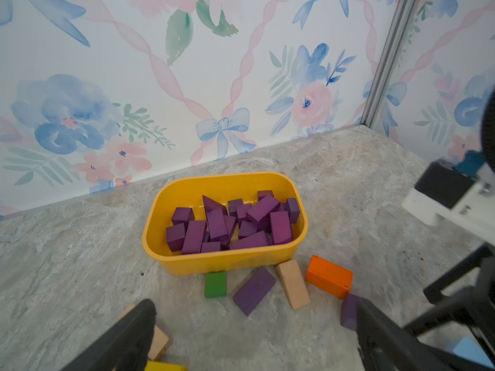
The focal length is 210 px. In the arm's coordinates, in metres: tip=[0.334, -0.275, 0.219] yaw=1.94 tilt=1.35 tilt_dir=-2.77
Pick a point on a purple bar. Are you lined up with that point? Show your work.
Purple bar: pixel (254, 291)
Going straight down, the gripper lands: below the picture
Gap right in the picture ≈ -0.003 m
Gap up in the picture ≈ 0.098 m
Picture right, in the arm's axes = (cos(yaw), sin(yaw)) = (cos(1.94), sin(1.94)) = (-0.361, 0.933)
Picture up, in the arm's axes = (-sin(yaw), cos(yaw)) = (-0.933, -0.361)
Move = gap right * picture right + gap up * picture up = -0.003 * (-0.361, 0.933) + 0.098 * (-0.933, -0.361) = (-0.090, -0.038) m
Goal = tip + move = (0.334, -0.275) + (-0.090, -0.038) = (0.244, -0.313) m
Distance to move = sqrt((-0.090)^2 + (-0.038)^2) = 0.098 m
Lined up (within 0.02 m)? 0.098 >= 0.02, so no
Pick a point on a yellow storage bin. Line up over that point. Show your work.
Yellow storage bin: pixel (220, 261)
Going straight down, the gripper lands: below the picture
Gap right in the picture ≈ -0.051 m
Gap up in the picture ≈ 0.123 m
Picture right, in the arm's axes = (cos(yaw), sin(yaw)) = (cos(1.94), sin(1.94)) = (-0.361, 0.933)
Picture up, in the arm's axes = (-sin(yaw), cos(yaw)) = (-0.933, -0.361)
Move = gap right * picture right + gap up * picture up = -0.051 * (-0.361, 0.933) + 0.123 * (-0.933, -0.361) = (-0.096, -0.092) m
Goal = tip + move = (0.334, -0.275) + (-0.096, -0.092) = (0.238, -0.367) m
Distance to move = sqrt((-0.096)^2 + (-0.092)^2) = 0.133 m
Lined up before the move (within 0.02 m)? 0.133 >= 0.02, so no
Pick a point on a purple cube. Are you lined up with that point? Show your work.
Purple cube: pixel (349, 312)
Going straight down, the gripper lands: below the picture
Gap right in the picture ≈ 0.117 m
Gap up in the picture ≈ 0.069 m
Picture right, in the arm's axes = (cos(yaw), sin(yaw)) = (cos(1.94), sin(1.94)) = (-0.361, 0.933)
Picture up, in the arm's axes = (-sin(yaw), cos(yaw)) = (-0.933, -0.361)
Move = gap right * picture right + gap up * picture up = 0.117 * (-0.361, 0.933) + 0.069 * (-0.933, -0.361) = (-0.107, 0.084) m
Goal = tip + move = (0.334, -0.275) + (-0.107, 0.084) = (0.227, -0.191) m
Distance to move = sqrt((-0.107)^2 + 0.084^2) = 0.136 m
Lined up (within 0.02 m)? 0.136 >= 0.02, so no
